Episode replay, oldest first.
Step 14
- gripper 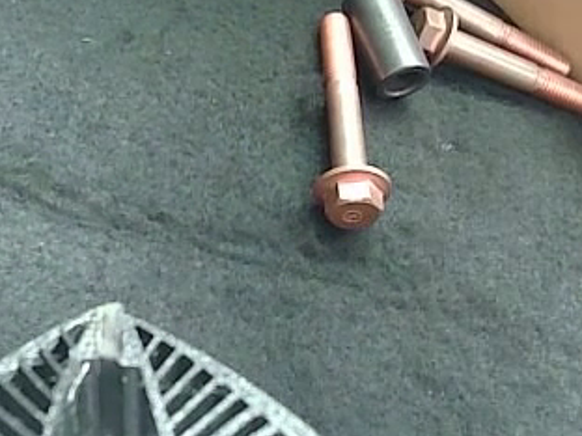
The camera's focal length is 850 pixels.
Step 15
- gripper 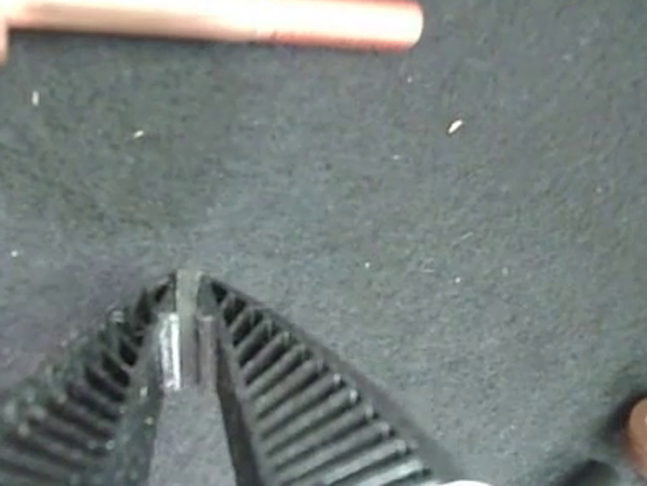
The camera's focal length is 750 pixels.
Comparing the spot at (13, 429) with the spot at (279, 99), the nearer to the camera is the spot at (13, 429).
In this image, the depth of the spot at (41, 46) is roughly 14.8 centimeters.
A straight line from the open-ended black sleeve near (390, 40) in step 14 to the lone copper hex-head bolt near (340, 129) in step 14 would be 3.7 centimeters long.
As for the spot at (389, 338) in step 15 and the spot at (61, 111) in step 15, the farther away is the spot at (389, 338) in step 15.
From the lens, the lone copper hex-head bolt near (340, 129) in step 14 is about 23.8 centimeters away.
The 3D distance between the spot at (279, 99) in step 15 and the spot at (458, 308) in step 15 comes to 8.2 centimeters.
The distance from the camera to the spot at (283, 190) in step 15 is 18.2 centimeters.
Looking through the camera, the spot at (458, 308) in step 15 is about 21.5 centimeters away.
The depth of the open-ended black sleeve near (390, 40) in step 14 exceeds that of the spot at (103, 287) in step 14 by 5.8 centimeters.
